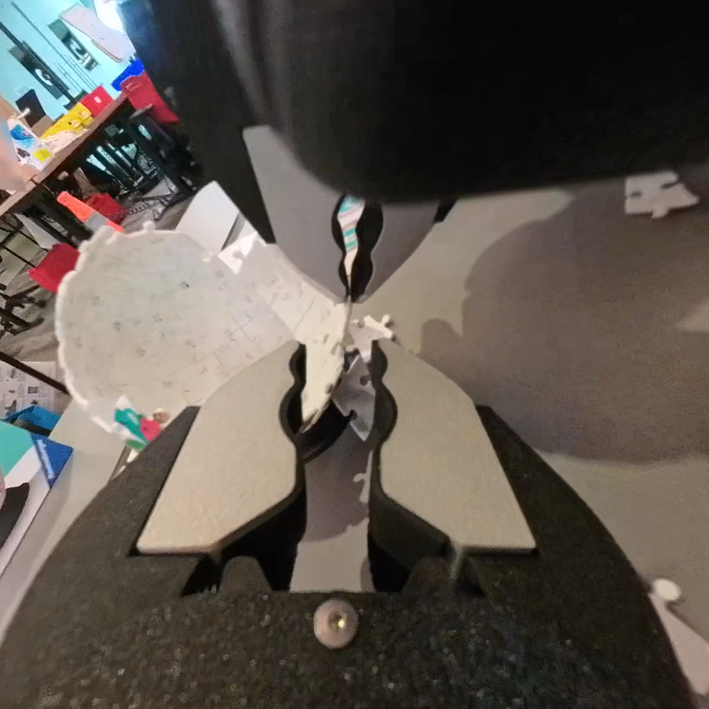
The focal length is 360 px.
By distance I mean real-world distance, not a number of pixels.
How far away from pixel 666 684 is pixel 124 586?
0.252 feet

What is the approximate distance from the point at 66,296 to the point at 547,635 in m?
0.19

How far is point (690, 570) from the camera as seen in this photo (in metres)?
0.11

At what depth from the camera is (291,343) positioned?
0.394ft

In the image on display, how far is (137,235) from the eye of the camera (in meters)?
0.18

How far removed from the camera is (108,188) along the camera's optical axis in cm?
448.1

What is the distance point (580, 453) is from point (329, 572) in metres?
0.12

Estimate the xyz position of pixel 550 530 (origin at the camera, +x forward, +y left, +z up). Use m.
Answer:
(0.064, -0.035, -0.032)

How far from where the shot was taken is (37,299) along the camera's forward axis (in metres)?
3.86

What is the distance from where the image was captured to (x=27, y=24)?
437.6cm

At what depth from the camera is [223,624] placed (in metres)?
0.05

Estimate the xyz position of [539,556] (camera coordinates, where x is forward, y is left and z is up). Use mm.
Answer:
(60, -31, -34)

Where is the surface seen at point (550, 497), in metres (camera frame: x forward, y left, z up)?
(0.070, -0.038, -0.028)

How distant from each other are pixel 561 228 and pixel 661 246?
47 mm

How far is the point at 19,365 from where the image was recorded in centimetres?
139.5

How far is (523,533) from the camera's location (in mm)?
64

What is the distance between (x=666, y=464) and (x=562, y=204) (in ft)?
0.50
